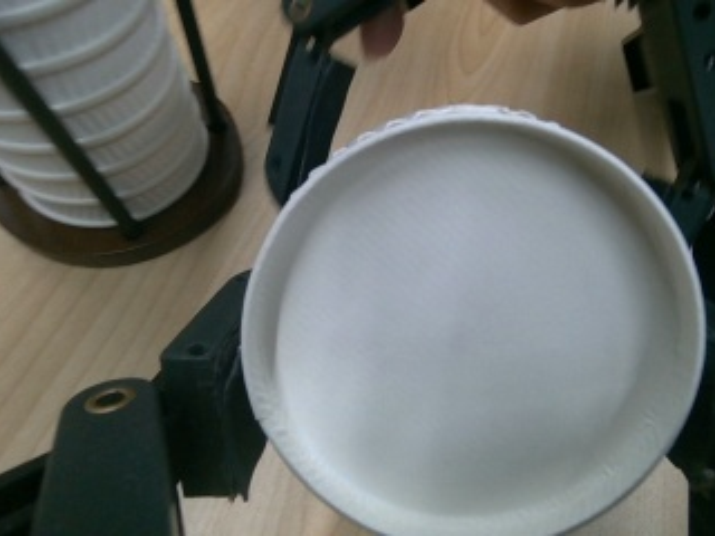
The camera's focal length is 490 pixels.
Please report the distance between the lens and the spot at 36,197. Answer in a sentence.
In camera coordinates, the spot at 36,197 has a depth of 190 millimetres.
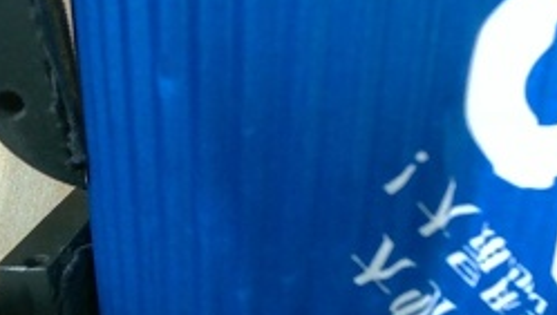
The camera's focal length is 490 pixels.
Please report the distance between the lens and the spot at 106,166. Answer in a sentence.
In camera coordinates, the spot at 106,166 has a depth of 49 millimetres.
